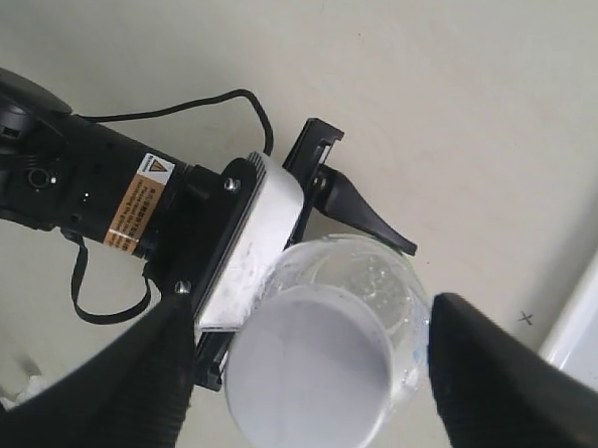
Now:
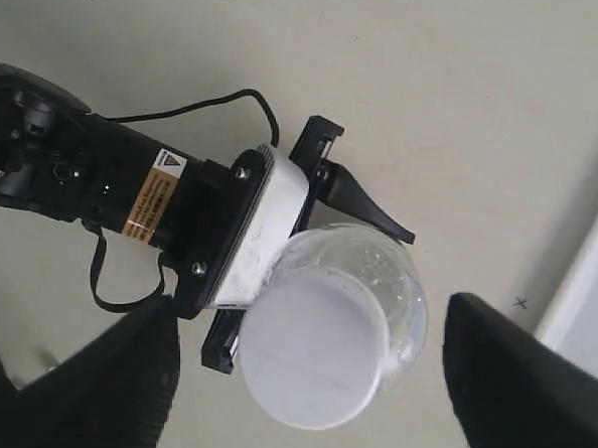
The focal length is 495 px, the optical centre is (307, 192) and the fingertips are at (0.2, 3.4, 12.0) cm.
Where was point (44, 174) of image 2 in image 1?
[19, 181]
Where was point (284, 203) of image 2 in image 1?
[277, 218]
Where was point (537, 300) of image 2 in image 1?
[543, 316]
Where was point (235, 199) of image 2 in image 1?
[223, 211]
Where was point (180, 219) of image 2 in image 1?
[166, 229]
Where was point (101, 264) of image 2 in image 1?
[82, 274]
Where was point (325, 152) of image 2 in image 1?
[323, 157]
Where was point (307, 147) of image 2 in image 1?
[304, 152]
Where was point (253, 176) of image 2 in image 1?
[242, 187]
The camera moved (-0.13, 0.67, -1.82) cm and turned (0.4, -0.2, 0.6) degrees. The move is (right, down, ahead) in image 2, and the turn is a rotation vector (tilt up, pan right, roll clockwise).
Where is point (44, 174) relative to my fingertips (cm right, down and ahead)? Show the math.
Match in image 1: (19, 181)
Lens distortion: small
Without the rotation = (19, 181) rotated by (-0.4, 0.2, -0.6) degrees = (21, 187)
Disparity in x = 21 − 44 = -23 px
Pixels from centre = 21 − 307 = -286 px
Depth = (focal length × move right − pixels from centre × move ahead) ÷ disparity = (495 × (-0.13) − (-286) × (-1.82)) ÷ (-23) = (-64.35 − 520.52) ÷ (-23) = -584.87 ÷ (-23) = 25.4 cm
Right of the camera ≈ -13.3 cm
Down from the camera ≈ -0.9 cm
Offset = (right, down, depth) − fingertips = (-13.3, -0.9, 25.4) − (0.2, 3.4, 12.0) = (-13.5, -4.3, 13.4) cm
Between the fingers? no
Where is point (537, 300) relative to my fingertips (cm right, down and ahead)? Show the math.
Match in image 1: (543, 316)
Lens distortion: small
Without the rotation = (543, 316) rotated by (-0.4, 0.2, -0.6) degrees = (547, 317)
Disparity in y = 317 − 300 = 17 px
Pixels from centre = 317 − 192 = 125 px
Depth = (focal length × move down − pixels from centre × move ahead) ÷ disparity = (495 × 0.67 − 125 × (-1.82)) ÷ 17 = (331.65 − (-227.5)) ÷ 17 = 559.15 ÷ 17 = 32.9 cm
Right of the camera ≈ 15.1 cm
Down from the camera ≈ 7.1 cm
Offset = (right, down, depth) − fingertips = (15.1, 7.1, 32.9) − (0.2, 3.4, 12.0) = (14.9, 3.7, 20.9) cm
Between the fingers? no
